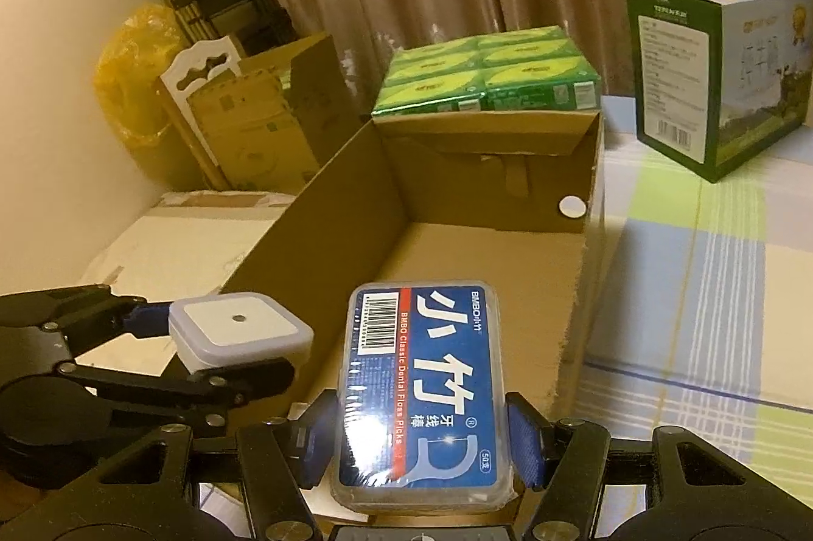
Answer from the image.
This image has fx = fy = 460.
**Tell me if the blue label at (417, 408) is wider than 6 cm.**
Nope.

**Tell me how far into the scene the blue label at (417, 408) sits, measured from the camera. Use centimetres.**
12.8 cm.

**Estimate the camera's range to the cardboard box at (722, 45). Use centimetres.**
30.4 cm.

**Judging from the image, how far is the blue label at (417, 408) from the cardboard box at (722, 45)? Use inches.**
16.4 in.

